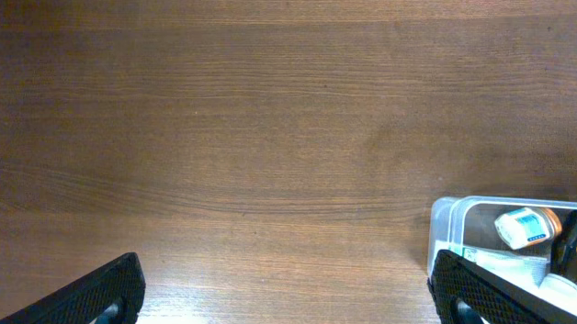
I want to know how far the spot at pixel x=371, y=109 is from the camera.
40.6 cm
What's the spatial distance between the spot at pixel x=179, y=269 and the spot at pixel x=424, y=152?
37.9 cm
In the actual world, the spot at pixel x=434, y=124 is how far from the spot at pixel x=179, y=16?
39.6 cm
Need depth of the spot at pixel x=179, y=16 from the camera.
44.1 cm
